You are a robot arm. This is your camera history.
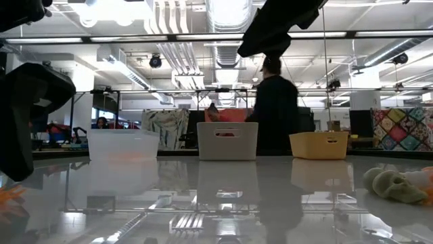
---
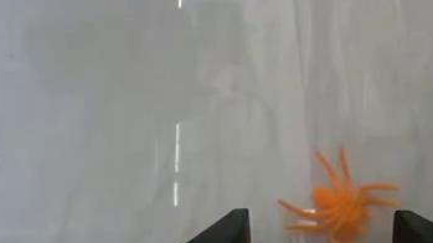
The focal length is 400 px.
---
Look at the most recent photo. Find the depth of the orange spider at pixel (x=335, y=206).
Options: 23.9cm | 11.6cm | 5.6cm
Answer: 11.6cm
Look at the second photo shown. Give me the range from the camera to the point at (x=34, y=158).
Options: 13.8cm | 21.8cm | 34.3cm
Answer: 13.8cm
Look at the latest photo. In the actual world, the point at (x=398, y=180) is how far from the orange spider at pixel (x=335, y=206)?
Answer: 2.2cm.
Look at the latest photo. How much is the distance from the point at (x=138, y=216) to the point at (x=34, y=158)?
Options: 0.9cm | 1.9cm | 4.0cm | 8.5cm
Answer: 4.0cm
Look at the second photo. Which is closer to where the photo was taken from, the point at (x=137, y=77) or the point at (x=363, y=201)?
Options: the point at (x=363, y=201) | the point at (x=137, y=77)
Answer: the point at (x=363, y=201)
